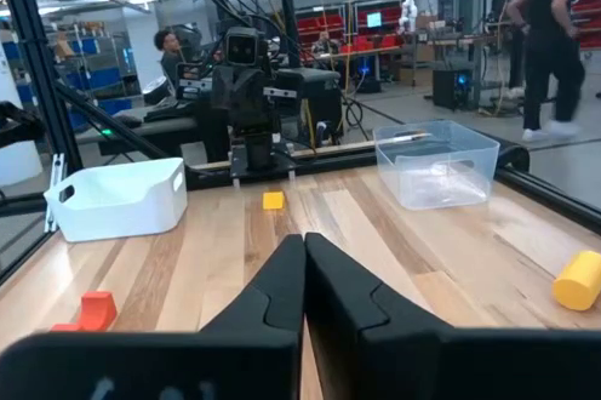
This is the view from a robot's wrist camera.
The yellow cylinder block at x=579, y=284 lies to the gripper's right.
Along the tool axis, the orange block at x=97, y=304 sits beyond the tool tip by 23.0 cm.
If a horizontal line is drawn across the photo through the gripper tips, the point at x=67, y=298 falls below it.
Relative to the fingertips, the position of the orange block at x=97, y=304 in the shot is lower.
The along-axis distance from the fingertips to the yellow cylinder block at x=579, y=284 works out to 18.2 cm.
